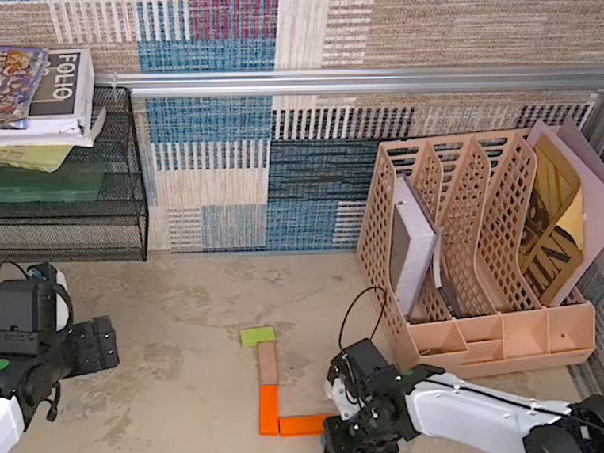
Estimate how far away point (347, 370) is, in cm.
80.0
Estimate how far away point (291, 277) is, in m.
1.196
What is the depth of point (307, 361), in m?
1.061
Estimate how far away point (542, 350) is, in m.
1.028
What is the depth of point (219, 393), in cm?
102.3
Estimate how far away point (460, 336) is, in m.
0.987
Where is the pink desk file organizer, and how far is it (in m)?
(451, 281), 1.150 m
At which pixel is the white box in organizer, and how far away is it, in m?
(412, 236), 0.960 m
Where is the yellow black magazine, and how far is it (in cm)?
(553, 243), 99.5 cm
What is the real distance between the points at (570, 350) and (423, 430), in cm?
53.2
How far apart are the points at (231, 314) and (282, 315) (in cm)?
9.6
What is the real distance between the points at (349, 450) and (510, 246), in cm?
53.0
